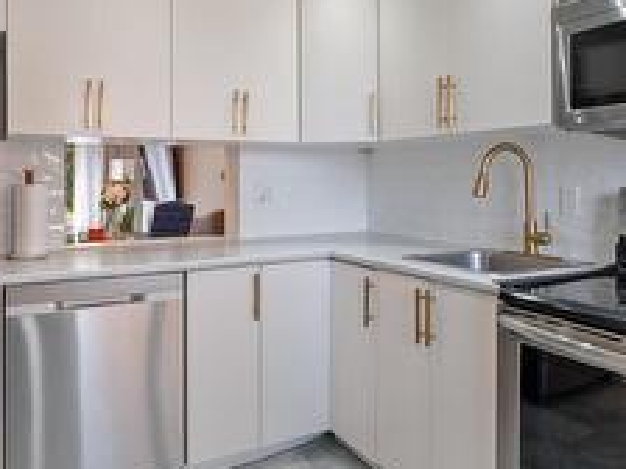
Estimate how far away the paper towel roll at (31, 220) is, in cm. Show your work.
Opposite edges: (30, 183), (30, 258)
True size ≈ 31.1 cm
Apparent size = 258 - 183 = 75 px
Focal length ≈ 580 px
Distance = focal length × true size / apparent size = 580 × 31.1 / 75 = 240.5 cm
